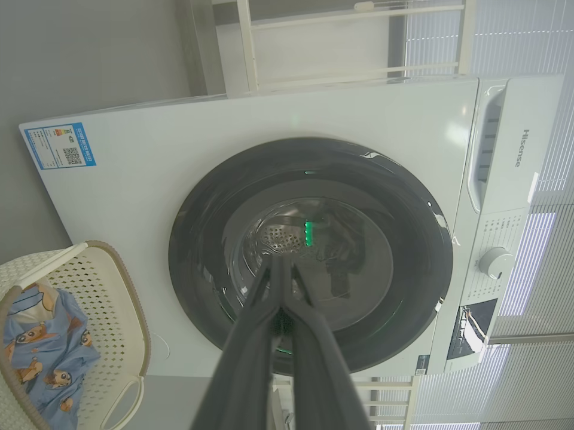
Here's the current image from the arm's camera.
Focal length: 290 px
depth from camera for the spot at [204, 228]
[inches] Digits only.
=> 18.2
what's the real distance the spot at [543, 236] to the spot at [531, 335]
[inches] Digits only.
=> 23.0
How much distance lies between the spot at [204, 228] and the spot at [467, 316], point to point? [inches] Digits only.
=> 19.5
How far from the camera would you say the spot at [531, 335] is? [inches] Digits only.
=> 58.6
